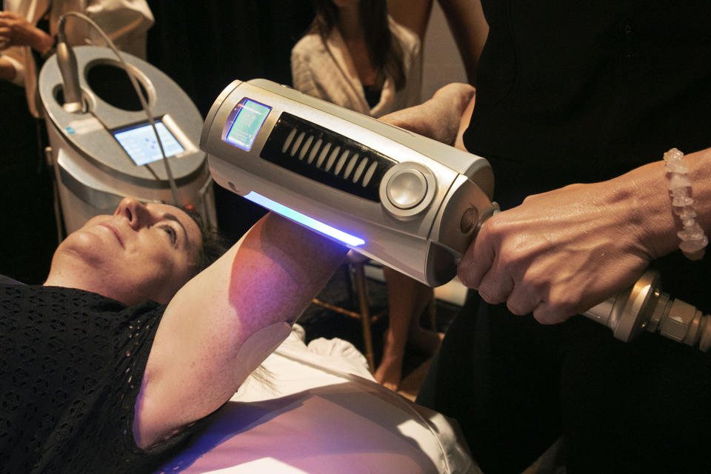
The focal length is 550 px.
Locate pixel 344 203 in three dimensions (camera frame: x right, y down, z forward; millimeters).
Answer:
(-12, -36, 584)

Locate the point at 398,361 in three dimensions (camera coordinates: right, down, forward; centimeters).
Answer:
(17, 49, 214)

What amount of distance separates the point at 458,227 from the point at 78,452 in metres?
0.64

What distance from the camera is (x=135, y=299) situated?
1.24 m

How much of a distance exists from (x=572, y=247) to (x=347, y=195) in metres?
0.23

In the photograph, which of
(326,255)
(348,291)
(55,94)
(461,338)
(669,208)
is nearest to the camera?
(669,208)

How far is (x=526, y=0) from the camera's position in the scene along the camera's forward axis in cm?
70

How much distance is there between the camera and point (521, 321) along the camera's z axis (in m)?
0.89

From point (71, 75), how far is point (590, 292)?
4.90ft

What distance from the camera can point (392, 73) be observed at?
2.18 metres

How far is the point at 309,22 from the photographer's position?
314 centimetres

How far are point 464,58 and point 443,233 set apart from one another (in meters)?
1.67

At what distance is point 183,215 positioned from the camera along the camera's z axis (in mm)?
1468

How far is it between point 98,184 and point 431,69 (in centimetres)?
144

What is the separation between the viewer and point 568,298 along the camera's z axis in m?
0.53

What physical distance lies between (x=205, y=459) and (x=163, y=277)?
0.54 meters

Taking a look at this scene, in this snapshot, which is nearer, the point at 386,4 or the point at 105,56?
the point at 105,56

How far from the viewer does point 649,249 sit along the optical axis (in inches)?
20.8

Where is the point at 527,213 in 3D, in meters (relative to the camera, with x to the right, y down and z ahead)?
(0.17, -0.02, 0.54)

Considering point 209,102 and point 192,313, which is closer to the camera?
point 192,313

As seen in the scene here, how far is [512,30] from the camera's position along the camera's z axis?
0.73 metres

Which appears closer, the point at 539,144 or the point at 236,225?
the point at 539,144

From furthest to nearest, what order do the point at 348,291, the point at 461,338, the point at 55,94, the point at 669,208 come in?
the point at 348,291
the point at 55,94
the point at 461,338
the point at 669,208
